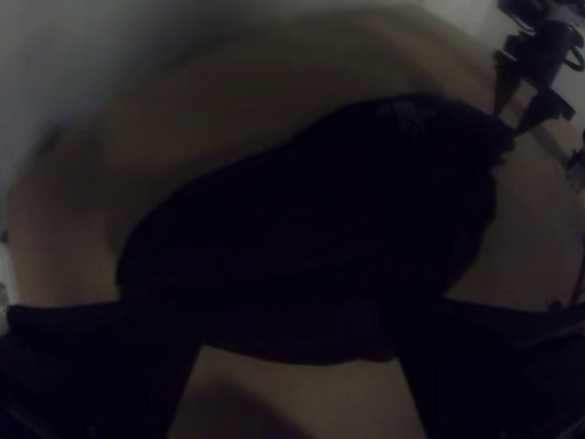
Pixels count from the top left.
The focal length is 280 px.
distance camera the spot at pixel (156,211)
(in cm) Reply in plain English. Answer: The distance from the camera to the spot at pixel (156,211) is 30.8 cm.
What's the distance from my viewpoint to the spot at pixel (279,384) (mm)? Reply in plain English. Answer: Relative to the camera, the spot at pixel (279,384) sits at a depth of 234 mm.
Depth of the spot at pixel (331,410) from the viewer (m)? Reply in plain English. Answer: The spot at pixel (331,410) lies at roughly 0.221 m from the camera.
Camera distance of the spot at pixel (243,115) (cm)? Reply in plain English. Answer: From the lens, the spot at pixel (243,115) is about 38.3 cm away.
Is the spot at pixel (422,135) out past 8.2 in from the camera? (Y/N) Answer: Y.
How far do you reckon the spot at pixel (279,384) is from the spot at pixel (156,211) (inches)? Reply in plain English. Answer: The estimated distance from the spot at pixel (156,211) to the spot at pixel (279,384) is 9.3 in.
